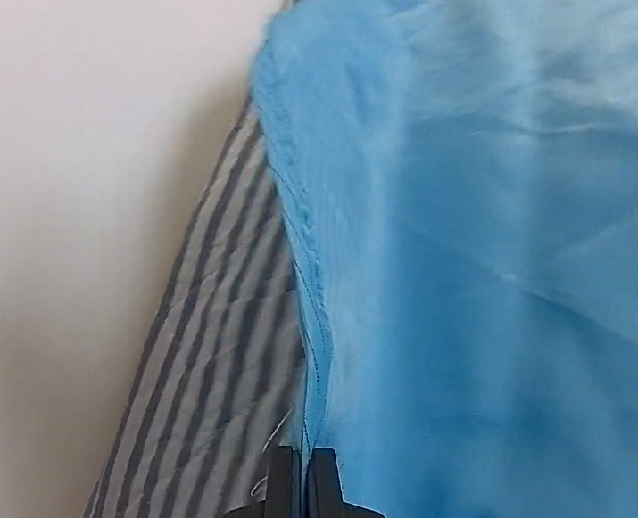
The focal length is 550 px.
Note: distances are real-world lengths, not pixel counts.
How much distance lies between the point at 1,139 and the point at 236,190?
175 millimetres

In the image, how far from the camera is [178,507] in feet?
0.910

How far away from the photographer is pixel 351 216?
175mm

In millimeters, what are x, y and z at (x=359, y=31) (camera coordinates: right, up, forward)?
(17, 95, 215)

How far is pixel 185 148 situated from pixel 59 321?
0.567 ft

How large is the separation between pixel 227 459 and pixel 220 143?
28.4cm

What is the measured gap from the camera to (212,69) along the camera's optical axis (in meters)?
0.456

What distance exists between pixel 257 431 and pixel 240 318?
0.072m

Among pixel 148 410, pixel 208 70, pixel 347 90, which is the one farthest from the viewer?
pixel 208 70

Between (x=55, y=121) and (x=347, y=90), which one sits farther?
(x=55, y=121)

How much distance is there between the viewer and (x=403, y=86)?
0.657 feet

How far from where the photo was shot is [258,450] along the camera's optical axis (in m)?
0.260

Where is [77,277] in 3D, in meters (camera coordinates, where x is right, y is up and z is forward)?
(-0.177, -0.011, 0.379)

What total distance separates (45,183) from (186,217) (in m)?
0.122

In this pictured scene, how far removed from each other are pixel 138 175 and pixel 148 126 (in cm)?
4.1

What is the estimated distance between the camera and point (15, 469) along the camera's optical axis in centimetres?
33.8

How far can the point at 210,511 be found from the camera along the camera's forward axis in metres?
0.262

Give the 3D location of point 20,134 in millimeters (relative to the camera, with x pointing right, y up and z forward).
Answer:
(-210, 94, 346)

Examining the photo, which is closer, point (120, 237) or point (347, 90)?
point (347, 90)

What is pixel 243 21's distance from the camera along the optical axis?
477 mm

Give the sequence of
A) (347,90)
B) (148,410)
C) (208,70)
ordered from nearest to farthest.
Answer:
(347,90) → (148,410) → (208,70)

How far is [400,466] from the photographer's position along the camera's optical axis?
14.3cm

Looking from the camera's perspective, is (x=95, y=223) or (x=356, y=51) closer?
(x=356, y=51)
